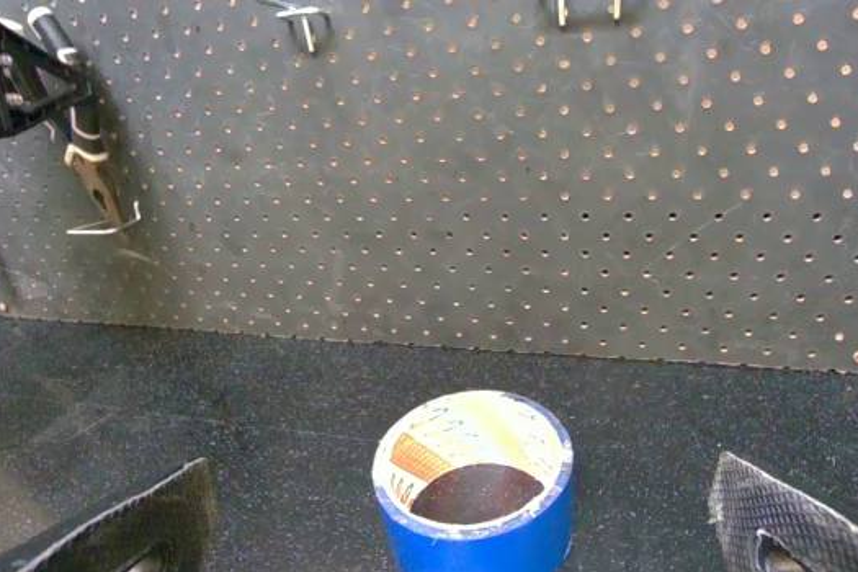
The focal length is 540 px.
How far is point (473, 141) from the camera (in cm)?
34.6
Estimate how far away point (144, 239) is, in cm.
46.3
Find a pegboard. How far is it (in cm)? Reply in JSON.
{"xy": [679, 185], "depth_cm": 32.2}
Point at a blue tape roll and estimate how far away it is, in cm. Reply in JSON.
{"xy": [504, 553], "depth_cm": 21.7}
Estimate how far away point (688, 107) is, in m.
0.302
